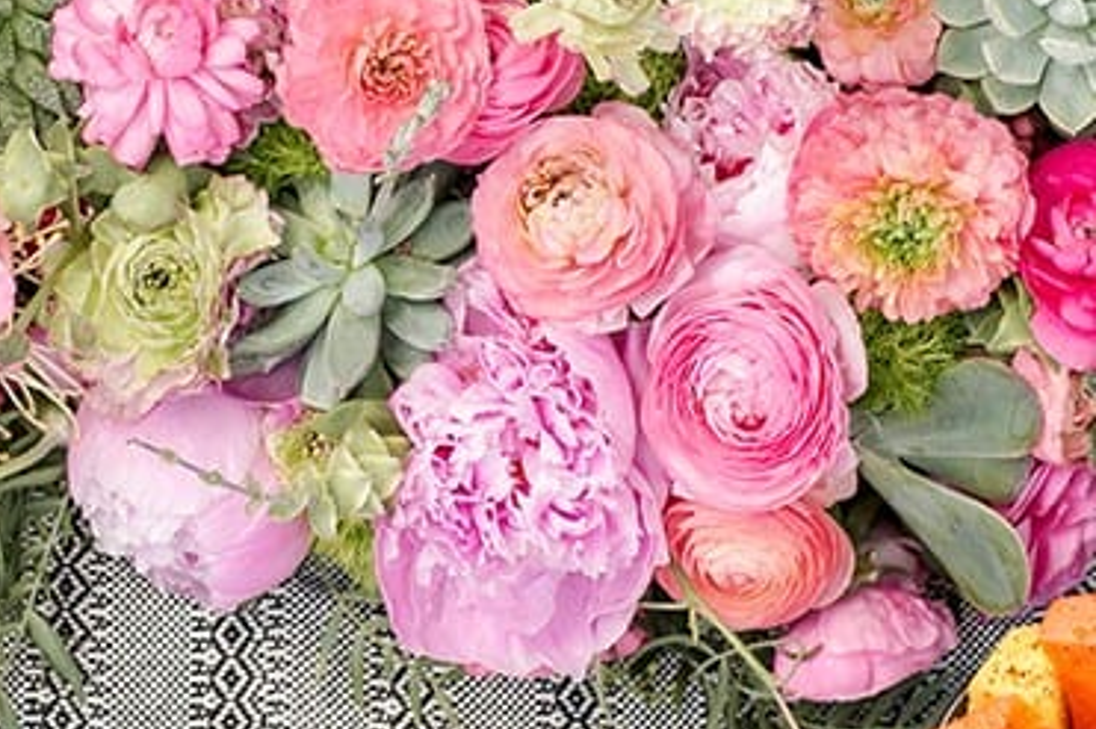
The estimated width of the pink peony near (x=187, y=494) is 70 millimeters.
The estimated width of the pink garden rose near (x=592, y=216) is 59 millimeters.
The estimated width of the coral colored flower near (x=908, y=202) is 61 millimeters.
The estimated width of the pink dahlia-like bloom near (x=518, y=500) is 92 millimeters.
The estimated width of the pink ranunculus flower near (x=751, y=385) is 57 millimeters.
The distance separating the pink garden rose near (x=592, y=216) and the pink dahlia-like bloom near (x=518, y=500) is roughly 76 millimeters.
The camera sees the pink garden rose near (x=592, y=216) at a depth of 1141 millimeters.
